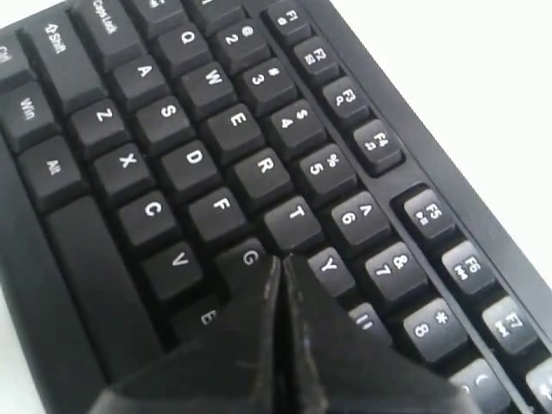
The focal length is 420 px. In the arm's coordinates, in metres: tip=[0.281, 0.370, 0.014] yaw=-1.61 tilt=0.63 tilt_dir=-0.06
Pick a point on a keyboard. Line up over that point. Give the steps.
Keyboard: pixel (193, 159)
Going straight down, the gripper lands at: (280, 310)
Gap right in the picture ≈ -0.029 m
Gap up in the picture ≈ 0.046 m
Picture right, in the arm's axes = (cos(yaw), sin(yaw)) = (cos(-1.61), sin(-1.61)) = (-0.039, -0.999)
Picture up, in the arm's axes = (-sin(yaw), cos(yaw)) = (0.999, -0.039)
Move = gap right × picture right + gap up × picture up = -0.029 × (-0.039, -0.999) + 0.046 × (0.999, -0.039) = (0.047, 0.027) m
Target = tip + move = (0.281, 0.370) + (0.047, 0.027) = (0.328, 0.397) m
Length of the move = √(0.047² + 0.027²) = 0.054 m
Lined up before the move (within 0.02 m)? 0.054 ≥ 0.02, so no
